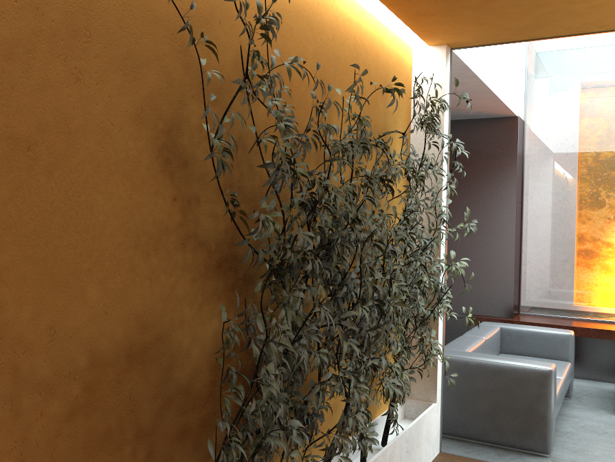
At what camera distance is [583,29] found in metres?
4.04

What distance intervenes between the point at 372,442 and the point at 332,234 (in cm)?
112

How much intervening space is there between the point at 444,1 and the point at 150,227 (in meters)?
2.40

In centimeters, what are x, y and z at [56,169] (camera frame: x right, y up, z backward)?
(-72, 18, -173)

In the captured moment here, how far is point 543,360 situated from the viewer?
6.05 meters

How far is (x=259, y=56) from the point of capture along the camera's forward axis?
2.23 meters

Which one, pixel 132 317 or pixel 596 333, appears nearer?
pixel 132 317

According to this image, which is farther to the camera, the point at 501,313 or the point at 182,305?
the point at 501,313

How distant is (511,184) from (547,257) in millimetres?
1054

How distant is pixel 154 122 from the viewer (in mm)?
2086

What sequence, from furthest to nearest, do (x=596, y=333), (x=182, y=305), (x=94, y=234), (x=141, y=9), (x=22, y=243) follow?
(x=596, y=333)
(x=182, y=305)
(x=141, y=9)
(x=94, y=234)
(x=22, y=243)

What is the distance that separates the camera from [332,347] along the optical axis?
9.32 feet

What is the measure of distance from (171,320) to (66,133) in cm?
78

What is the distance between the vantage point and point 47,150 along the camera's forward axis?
1.70 metres

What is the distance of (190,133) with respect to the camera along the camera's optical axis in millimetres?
2261

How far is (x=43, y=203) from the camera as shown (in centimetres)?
169

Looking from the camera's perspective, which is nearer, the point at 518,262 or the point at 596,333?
the point at 596,333

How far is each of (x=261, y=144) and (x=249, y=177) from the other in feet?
0.58

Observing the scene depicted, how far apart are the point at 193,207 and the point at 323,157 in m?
1.14

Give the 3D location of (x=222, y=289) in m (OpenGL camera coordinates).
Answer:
(-0.34, -0.24, -2.48)

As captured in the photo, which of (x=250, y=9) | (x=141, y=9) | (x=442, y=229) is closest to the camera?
(x=141, y=9)

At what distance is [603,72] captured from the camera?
726cm

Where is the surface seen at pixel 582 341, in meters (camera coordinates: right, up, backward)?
(3.09, -1.24, -6.94)
